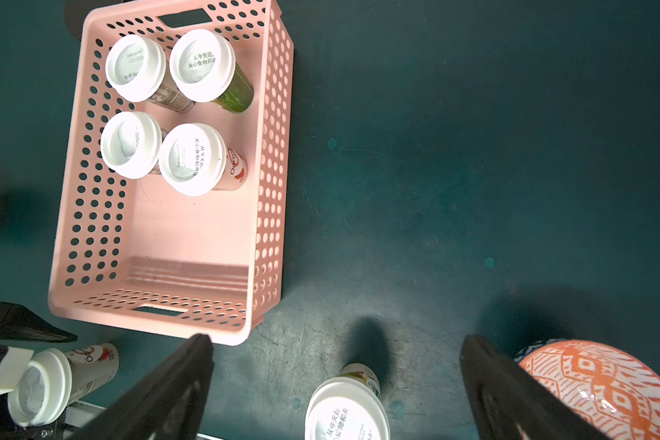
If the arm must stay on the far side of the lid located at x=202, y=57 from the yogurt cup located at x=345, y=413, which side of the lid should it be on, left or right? left
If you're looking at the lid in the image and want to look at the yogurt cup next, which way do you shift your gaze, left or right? right
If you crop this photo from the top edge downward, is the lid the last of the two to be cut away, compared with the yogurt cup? no
